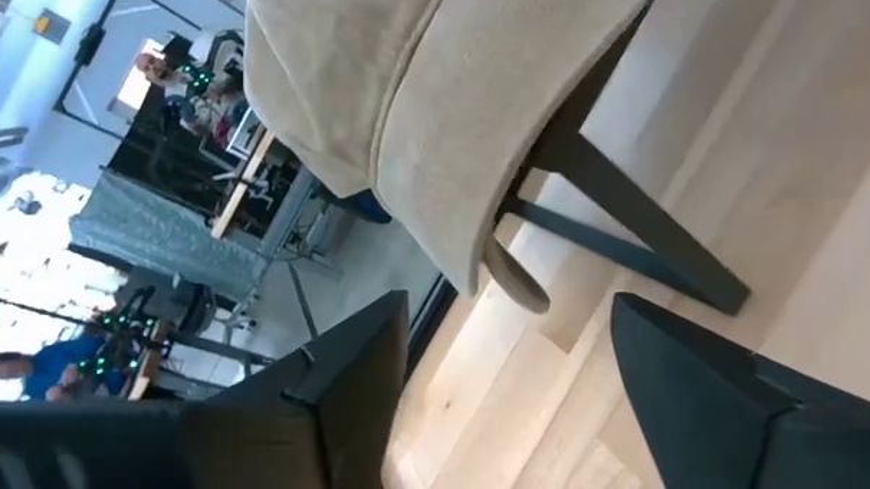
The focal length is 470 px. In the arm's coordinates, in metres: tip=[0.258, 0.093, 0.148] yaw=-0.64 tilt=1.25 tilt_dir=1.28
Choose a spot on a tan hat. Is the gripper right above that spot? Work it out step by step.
Tan hat: at (426, 131)
Where the gripper would land: (761, 465)
Offset right in the picture ≈ -0.019 m
Offset up in the picture ≈ 0.083 m
Picture right, in the arm's axes = (cos(yaw), sin(yaw)) = (cos(-0.64), sin(-0.64)) = (0.802, -0.597)
Picture up, in the arm's axes = (-sin(yaw), cos(yaw)) = (0.597, 0.802)
Move = offset right × picture right + offset up × picture up = -0.019 × (0.802, -0.597) + 0.083 × (0.597, 0.802) = (0.034, 0.078) m
Target = tip + move = (0.258, 0.093) + (0.034, 0.078) = (0.292, 0.171) m
Length of the move = √(0.034² + 0.078²) = 0.085 m
Lined up (within 0.02 m)? 0.085 ≥ 0.02, so no
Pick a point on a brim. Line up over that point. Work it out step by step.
Brim: at (455, 153)
Where the gripper would land: (761, 465)
Offset right in the picture ≈ -0.012 m
Offset up in the picture ≈ 0.071 m
Picture right, in the arm's axes = (cos(yaw), sin(yaw)) = (cos(-0.64), sin(-0.64)) = (0.802, -0.597)
Picture up, in the arm's axes = (-sin(yaw), cos(yaw)) = (0.597, 0.802)
Move = offset right × picture right + offset up × picture up = -0.012 × (0.802, -0.597) + 0.071 × (0.597, 0.802) = (0.033, 0.064) m
Target = tip + move = (0.258, 0.093) + (0.033, 0.064) = (0.291, 0.157) m
Length of the move = √(0.033² + 0.064²) = 0.072 m
Lined up before moving (within 0.02 m)? 0.072 ≥ 0.02, so no
